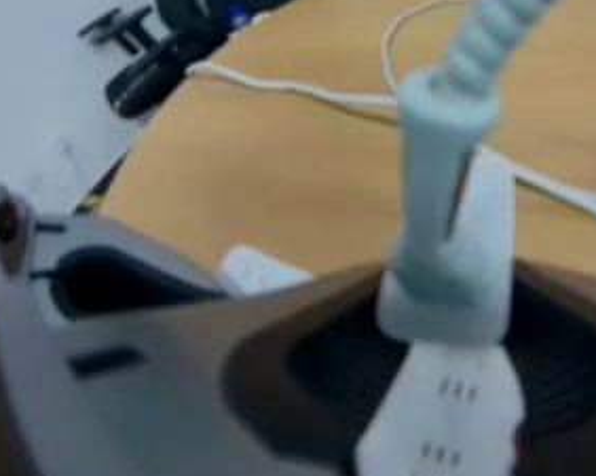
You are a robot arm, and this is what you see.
depth from camera for the point at [280, 30]
In centimetres, please. Just the number.
Answer:
44.7
What's the range from the camera to the point at [520, 231] (centimetres)? Just the number.
Answer:
16.5
Of the point at [174, 202] and the point at [482, 60], which has the smaller depth?
Answer:
point at [482, 60]
Check which of the point at [267, 252] and the point at [370, 70] is farther from the camera.
Answer:
point at [370, 70]
